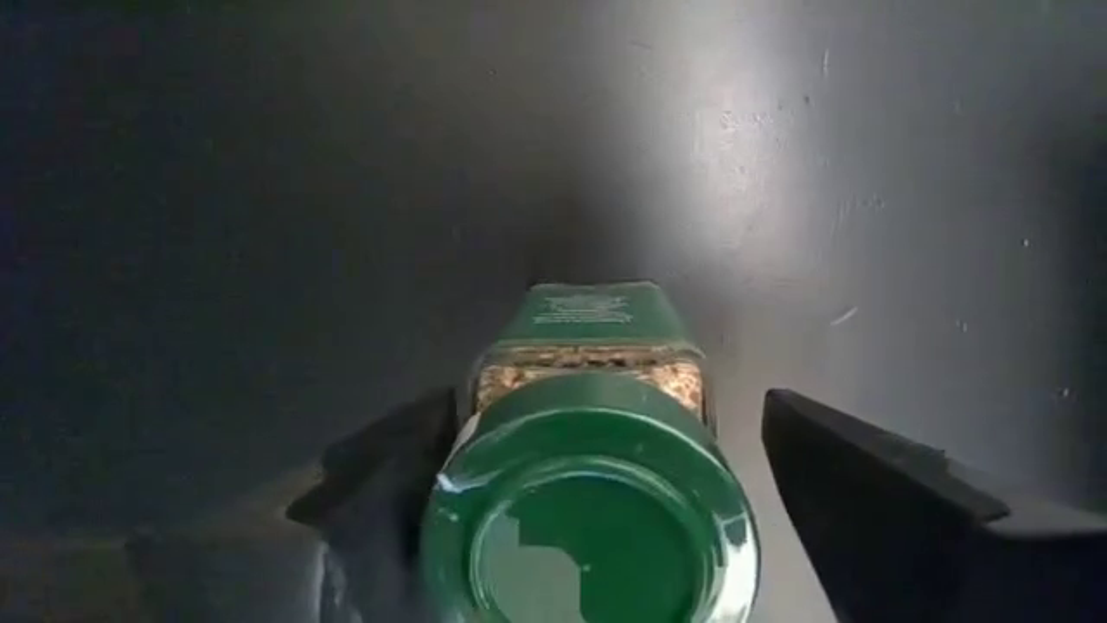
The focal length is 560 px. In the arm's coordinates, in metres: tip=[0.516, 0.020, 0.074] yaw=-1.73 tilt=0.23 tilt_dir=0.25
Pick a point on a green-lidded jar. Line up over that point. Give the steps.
Green-lidded jar: at (590, 528)
Going straight down, the gripper lands at: (613, 410)
Gap right in the image ≈ -0.002 m
Gap up in the image ≈ -0.005 m
Image right, in the arm's axes = (cos(yaw), sin(yaw)) = (cos(-1.73), sin(-1.73)) = (-0.159, -0.987)
Image up, in the arm's axes = (-sin(yaw), cos(yaw)) = (0.987, -0.159)
Move = gap right × image right + gap up × image up = -0.002 × (-0.159, -0.987) + (-0.005) × (0.987, -0.159) = (-0.005, 0.003) m
Goal = tip + move = (0.516, 0.020) + (-0.005, 0.003) = (0.511, 0.023) m
Distance to move = √((-0.005)² + 0.003²) = 0.006 m
Lined up before the move (within 0.02 m)? 0.006 < 0.02, so yes
